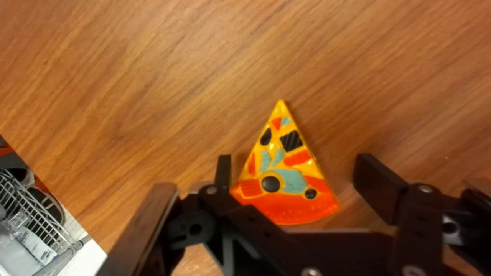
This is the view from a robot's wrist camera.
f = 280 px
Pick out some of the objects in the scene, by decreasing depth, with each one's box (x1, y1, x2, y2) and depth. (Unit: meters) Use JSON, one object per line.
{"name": "white wire basket", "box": [0, 169, 90, 276], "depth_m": 1.060}
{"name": "toy pizza slice", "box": [230, 100, 339, 225], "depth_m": 0.161}

